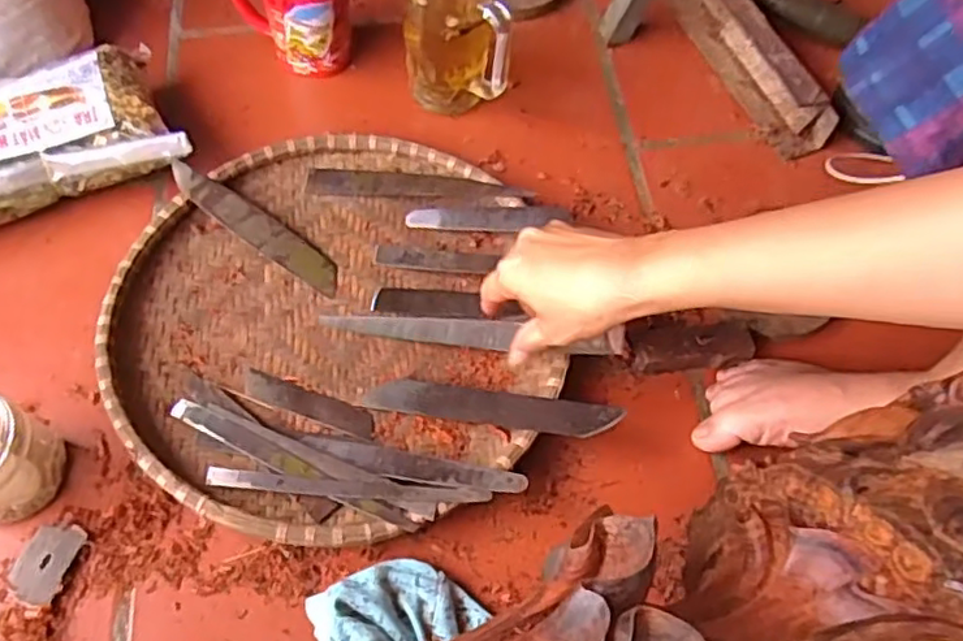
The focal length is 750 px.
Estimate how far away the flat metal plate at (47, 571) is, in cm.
49.5
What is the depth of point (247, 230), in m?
0.596
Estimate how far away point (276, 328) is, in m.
0.542
